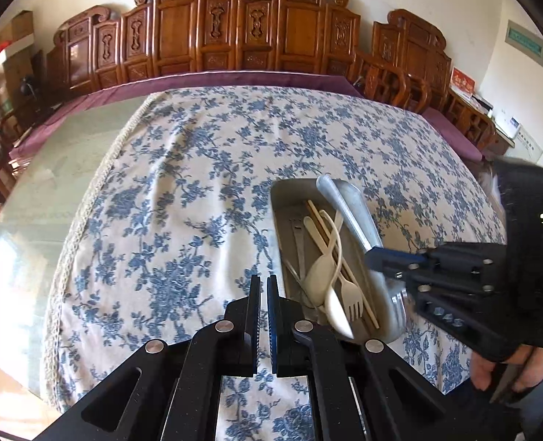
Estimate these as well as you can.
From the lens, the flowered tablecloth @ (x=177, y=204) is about 0.305 m away.
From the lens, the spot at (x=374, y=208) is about 0.338 m away.
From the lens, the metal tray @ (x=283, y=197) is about 0.296 m away.
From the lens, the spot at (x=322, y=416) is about 0.040 m away.
